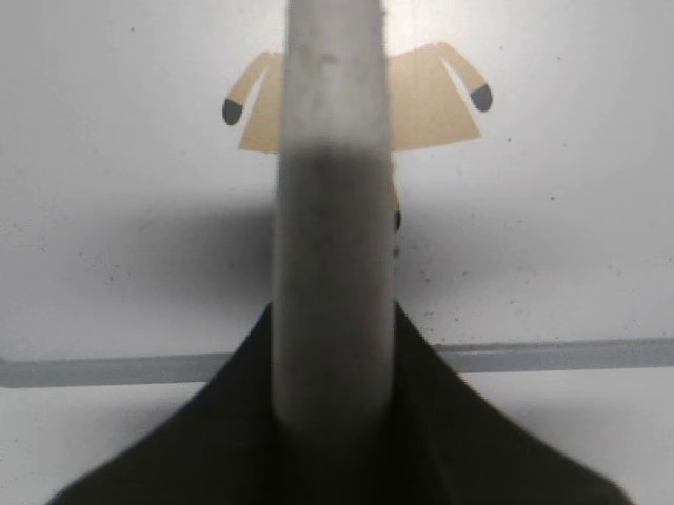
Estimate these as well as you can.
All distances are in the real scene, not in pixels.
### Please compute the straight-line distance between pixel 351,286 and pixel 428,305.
6.1 cm

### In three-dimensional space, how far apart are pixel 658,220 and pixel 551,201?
2.7 cm

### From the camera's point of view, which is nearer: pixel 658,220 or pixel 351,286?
Pixel 351,286

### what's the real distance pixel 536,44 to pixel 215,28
7.9 cm

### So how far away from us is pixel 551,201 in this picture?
13.2 cm

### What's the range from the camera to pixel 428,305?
13.9 cm

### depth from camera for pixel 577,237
13.3 cm

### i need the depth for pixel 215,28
12.9 cm

